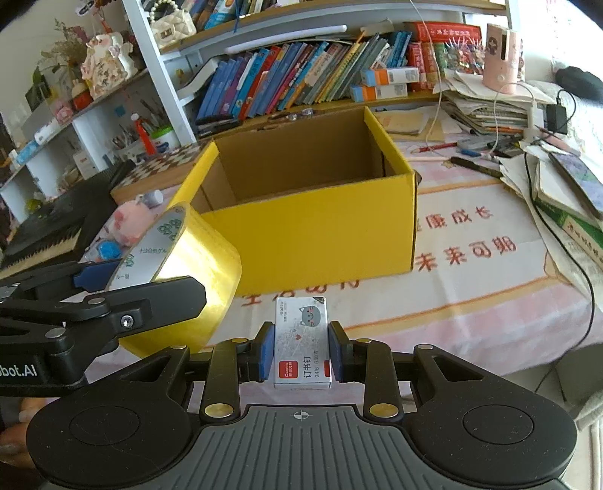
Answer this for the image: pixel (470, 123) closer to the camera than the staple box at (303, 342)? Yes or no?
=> no
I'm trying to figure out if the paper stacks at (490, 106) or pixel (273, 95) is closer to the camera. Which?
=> the paper stacks at (490, 106)
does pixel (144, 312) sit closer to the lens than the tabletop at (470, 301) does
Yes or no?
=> yes
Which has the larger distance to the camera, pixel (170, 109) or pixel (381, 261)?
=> pixel (170, 109)
